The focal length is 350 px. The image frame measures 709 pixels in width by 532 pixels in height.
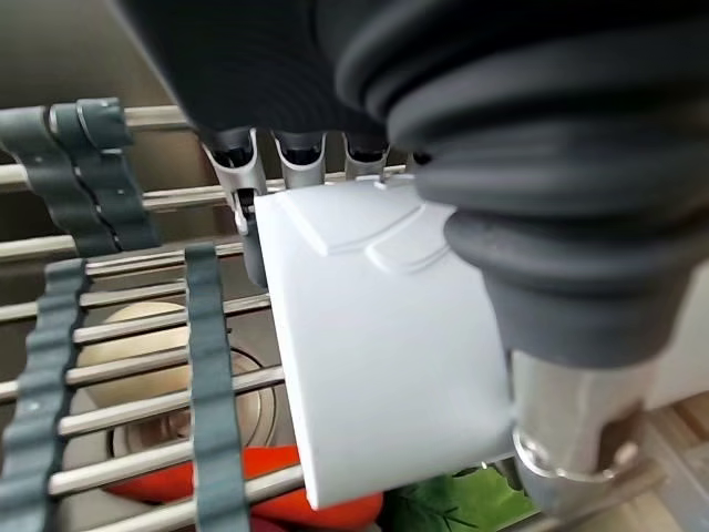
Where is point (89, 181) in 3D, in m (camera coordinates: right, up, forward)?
(-0.089, 0.035, 0.113)

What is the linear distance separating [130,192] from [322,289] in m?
0.097

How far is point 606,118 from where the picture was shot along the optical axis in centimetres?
4.4

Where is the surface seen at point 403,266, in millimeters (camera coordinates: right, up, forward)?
(9, 4, 71)

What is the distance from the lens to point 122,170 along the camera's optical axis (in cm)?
11.5

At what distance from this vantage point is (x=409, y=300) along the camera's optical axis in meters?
0.069

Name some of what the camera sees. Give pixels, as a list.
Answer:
- white dish [377, 354]
- rack [122, 365]

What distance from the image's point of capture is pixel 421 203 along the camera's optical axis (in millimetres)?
79

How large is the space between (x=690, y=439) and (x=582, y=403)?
7.0 centimetres

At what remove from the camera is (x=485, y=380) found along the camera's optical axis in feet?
0.236

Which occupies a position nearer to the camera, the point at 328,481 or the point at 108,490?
the point at 328,481

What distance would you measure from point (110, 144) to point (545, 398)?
137 millimetres

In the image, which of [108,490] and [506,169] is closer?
[506,169]

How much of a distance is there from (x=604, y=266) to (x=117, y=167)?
136 mm

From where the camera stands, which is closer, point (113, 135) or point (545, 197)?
point (545, 197)

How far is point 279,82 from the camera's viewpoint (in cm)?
6.3

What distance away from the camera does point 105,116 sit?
10.2 cm

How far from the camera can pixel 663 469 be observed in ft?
0.321
